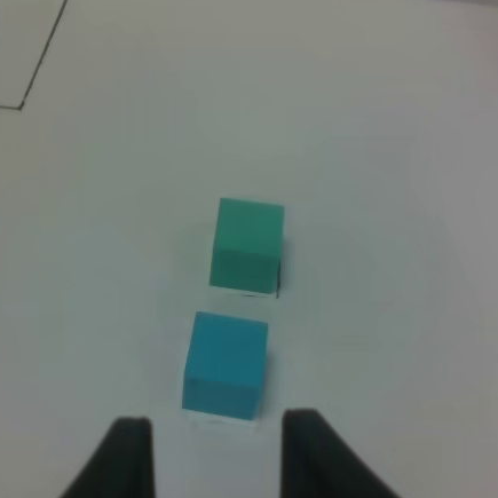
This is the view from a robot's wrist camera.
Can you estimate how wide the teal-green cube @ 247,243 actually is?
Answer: 4.0 cm
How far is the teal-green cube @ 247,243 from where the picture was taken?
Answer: 41.4 cm
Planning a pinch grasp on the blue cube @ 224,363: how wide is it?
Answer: 4.2 cm
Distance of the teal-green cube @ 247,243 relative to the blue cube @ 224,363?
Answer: 8.4 cm
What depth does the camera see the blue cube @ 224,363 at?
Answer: 36.4 cm
